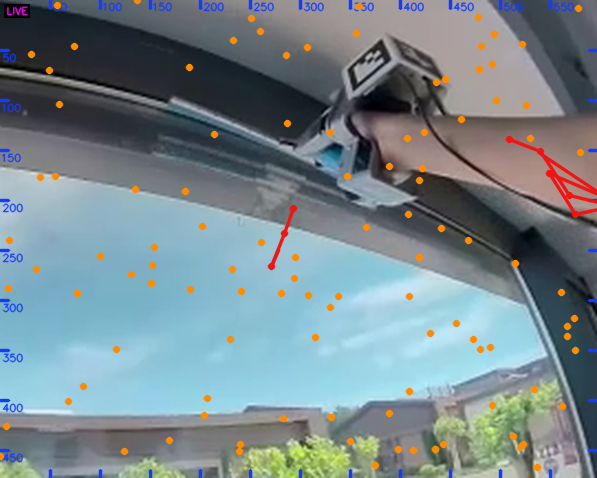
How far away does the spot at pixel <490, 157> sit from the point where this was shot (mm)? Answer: 280 mm.
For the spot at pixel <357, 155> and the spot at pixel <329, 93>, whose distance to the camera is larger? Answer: The spot at pixel <329, 93>.
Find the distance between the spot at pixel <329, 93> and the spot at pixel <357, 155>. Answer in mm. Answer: 245 mm.
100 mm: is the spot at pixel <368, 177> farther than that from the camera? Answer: Yep.
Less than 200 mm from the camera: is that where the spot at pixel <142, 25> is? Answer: Nope.
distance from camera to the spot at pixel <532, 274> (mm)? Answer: 968 mm.
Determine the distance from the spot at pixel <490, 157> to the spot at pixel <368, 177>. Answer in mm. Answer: 111 mm.
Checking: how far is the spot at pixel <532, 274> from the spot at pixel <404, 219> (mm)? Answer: 556 mm.
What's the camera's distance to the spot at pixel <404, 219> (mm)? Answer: 748 mm.
